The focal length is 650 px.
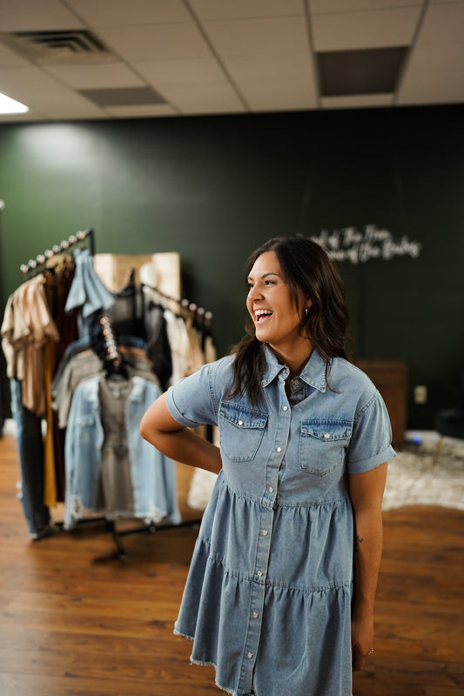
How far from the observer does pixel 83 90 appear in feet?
16.3

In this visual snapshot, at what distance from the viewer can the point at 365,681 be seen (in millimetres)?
2561

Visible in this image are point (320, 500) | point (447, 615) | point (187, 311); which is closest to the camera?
point (320, 500)

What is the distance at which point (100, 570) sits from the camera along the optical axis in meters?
3.46

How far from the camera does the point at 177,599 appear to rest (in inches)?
124

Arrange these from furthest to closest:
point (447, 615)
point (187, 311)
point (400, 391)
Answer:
1. point (400, 391)
2. point (187, 311)
3. point (447, 615)

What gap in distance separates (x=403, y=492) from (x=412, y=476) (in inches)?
14.2

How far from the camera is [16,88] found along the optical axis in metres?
4.92

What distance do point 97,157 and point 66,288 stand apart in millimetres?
2833

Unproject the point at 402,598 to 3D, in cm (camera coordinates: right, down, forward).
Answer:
(84, 123, 319)

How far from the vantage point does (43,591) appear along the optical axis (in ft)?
10.7

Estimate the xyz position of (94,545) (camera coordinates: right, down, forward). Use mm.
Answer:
(-799, 1146, 3771)

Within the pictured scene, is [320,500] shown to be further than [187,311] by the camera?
No

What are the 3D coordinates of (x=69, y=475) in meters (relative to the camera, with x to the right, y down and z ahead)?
(-0.88, 0.69, 3.50)

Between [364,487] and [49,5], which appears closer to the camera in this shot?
[364,487]

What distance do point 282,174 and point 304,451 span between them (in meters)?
4.97

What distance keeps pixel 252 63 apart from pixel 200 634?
374 cm

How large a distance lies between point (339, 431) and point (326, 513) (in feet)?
0.64

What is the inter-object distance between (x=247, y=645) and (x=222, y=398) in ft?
1.82

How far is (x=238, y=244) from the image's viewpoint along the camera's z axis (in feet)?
20.0

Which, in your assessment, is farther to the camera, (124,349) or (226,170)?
(226,170)

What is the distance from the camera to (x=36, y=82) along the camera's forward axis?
473 centimetres

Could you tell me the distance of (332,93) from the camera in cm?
530
